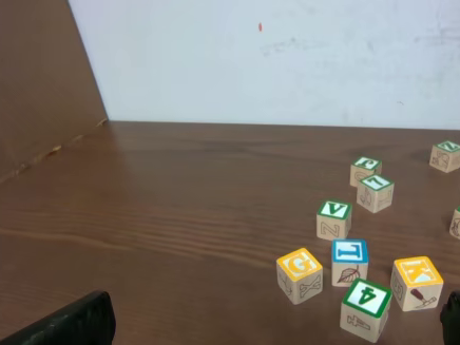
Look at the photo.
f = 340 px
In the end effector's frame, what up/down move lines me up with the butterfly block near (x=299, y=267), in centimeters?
Shift 11.3 cm down.
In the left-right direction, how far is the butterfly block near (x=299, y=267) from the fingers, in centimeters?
2.1 cm right, more or less.
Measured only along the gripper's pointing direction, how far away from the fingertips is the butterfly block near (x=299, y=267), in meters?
Approximately 0.160 m.
